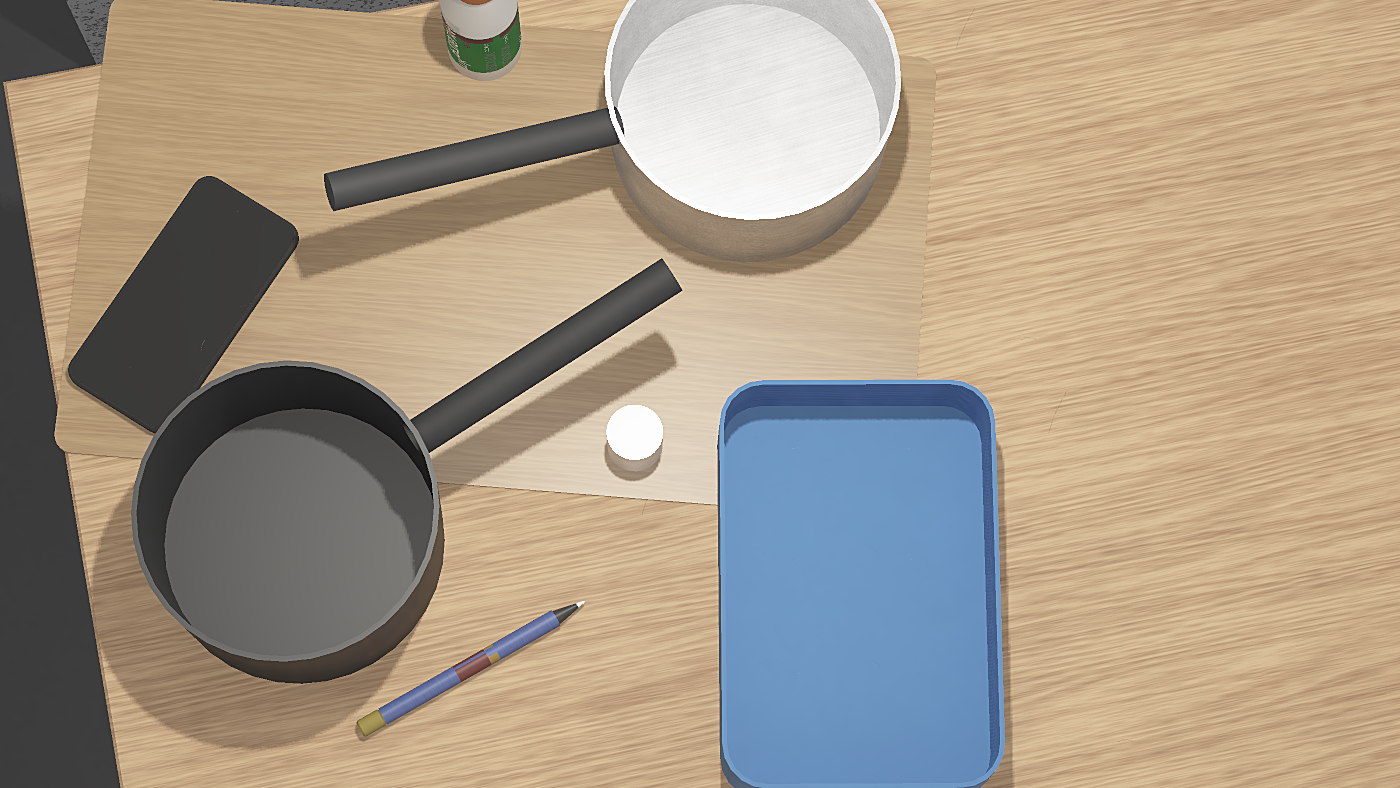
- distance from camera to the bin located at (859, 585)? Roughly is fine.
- Around 188 cm.
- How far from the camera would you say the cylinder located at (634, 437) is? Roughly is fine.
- Somewhere near 187 cm.
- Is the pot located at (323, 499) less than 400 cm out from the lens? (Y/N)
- Y.
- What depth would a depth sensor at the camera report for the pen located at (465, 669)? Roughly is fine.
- 186 cm.
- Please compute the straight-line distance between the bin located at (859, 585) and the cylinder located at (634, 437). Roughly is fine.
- Close to 16 cm.
